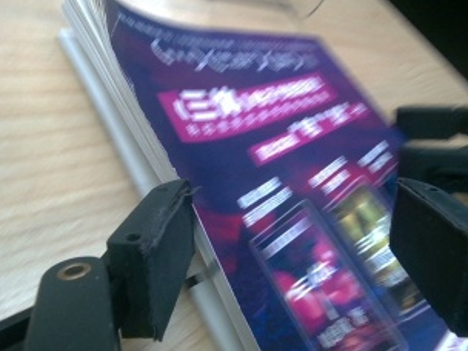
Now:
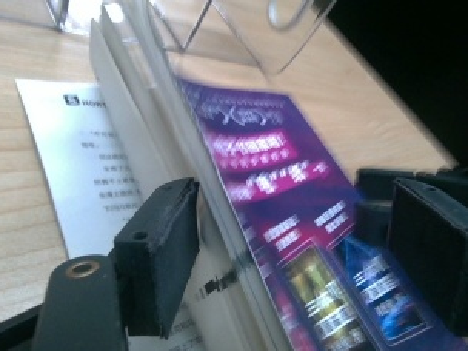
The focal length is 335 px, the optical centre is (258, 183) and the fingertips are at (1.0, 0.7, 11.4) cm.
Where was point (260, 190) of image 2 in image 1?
[303, 135]
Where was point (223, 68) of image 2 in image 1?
[254, 14]
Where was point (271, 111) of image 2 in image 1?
[305, 55]
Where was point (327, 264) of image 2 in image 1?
[377, 200]
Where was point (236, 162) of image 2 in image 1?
[275, 110]
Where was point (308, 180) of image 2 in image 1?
[350, 122]
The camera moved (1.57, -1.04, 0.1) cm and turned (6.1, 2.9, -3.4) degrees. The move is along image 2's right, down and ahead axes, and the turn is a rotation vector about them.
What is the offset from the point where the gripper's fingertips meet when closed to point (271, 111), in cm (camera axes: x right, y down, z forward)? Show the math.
Same point in image 1: (305, 55)
Lens distortion: small
With the camera's turn undone = (305, 55) rotated by (-6.1, -2.9, 3.4) degrees = (293, 97)
Parallax in x = 293 − 271 = 22 px
Pixels from centre = 293 − 258 = 35 px
Depth = (focal length × move right − pixels from centre × move ahead) / parallax = (335 × 1.57 − 35 × 0.1) / 22 = (525.95 − 3.5) / 22 = 522.45 / 22 = 23.7 cm
Right of the camera = (x − centre x) × depth / focal length = (271 − 258) × 23.7 / 335 = 0.9 cm
Down from the camera = (y − centre y) × depth / focal length = (111 − 183) × 23.7 / 335 = -5.1 cm
From the fingertips = (right, down, depth) − fingertips = (0.9, -5.1, 23.7) − (1.0, 0.7, 11.4) = (-0.1, -5.8, 12.3) cm
Between the fingers? no
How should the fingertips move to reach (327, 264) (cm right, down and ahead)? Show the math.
Same point in image 1: (377, 200)
Lens distortion: small
With the camera's turn undone = (377, 200) rotated by (-6.1, -2.9, 3.4) degrees = (357, 242)
Parallax in x = 357 − 327 = 30 px
Pixels from centre = 357 − 258 = 99 px
Depth = (focal length × move right − pixels from centre × move ahead) / parallax = (335 × 1.57 − 99 × 0.1) / 30 = (525.95 − 9.9) / 30 = 516.05 / 30 = 17.2 cm
Right of the camera = (x − centre x) × depth / focal length = (327 − 258) × 17.2 / 335 = 3.5 cm
Down from the camera = (y − centre y) × depth / focal length = (264 − 183) × 17.2 / 335 = 4.2 cm
From the fingertips = (right, down, depth) − fingertips = (3.5, 4.2, 17.2) − (1.0, 0.7, 11.4) = (2.5, 3.5, 5.8) cm
Between the fingers? no
